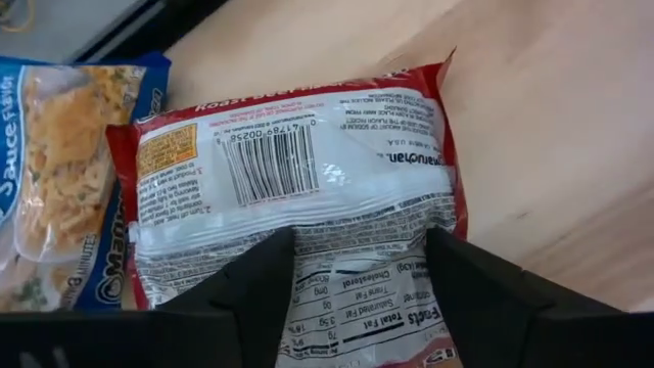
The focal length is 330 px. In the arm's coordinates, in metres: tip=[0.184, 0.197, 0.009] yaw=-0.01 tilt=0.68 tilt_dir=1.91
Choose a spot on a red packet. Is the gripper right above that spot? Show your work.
Red packet: at (297, 184)
Spot straight below the gripper: (360, 245)
Offset right in the image ≈ -0.017 m
Offset up in the image ≈ 0.019 m
Image right, in the arm's axes = (cos(yaw), sin(yaw)) = (cos(-0.01), sin(-0.01)) = (1.000, -0.010)
Image up, in the arm's axes = (-sin(yaw), cos(yaw)) = (0.010, 1.000)
Move = offset right * image right + offset up * image up = -0.017 * (1.000, -0.010) + 0.019 * (0.010, 1.000) = (-0.017, 0.019) m
Target = tip + move = (0.184, 0.197) + (-0.017, 0.019) = (0.167, 0.216) m
Length of the move = sqrt((-0.017)^2 + 0.019^2) = 0.025 m
Lined up (within 0.02 m)? 0.025 >= 0.02, so no
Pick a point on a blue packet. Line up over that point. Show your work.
Blue packet: at (61, 165)
Spot straight below the gripper: (360, 245)
Offset right in the image ≈ -0.131 m
Offset up in the image ≈ 0.039 m
Image right, in the arm's axes = (cos(yaw), sin(yaw)) = (cos(-0.01), sin(-0.01)) = (1.000, -0.010)
Image up, in the arm's axes = (-sin(yaw), cos(yaw)) = (0.010, 1.000)
Move = offset right * image right + offset up * image up = -0.131 * (1.000, -0.010) + 0.039 * (0.010, 1.000) = (-0.131, 0.040) m
Target = tip + move = (0.184, 0.197) + (-0.131, 0.040) = (0.053, 0.237) m
Length of the move = sqrt((-0.131)^2 + 0.040^2) = 0.137 m
Lined up before the move (within 0.02 m)? 0.137 >= 0.02, so no
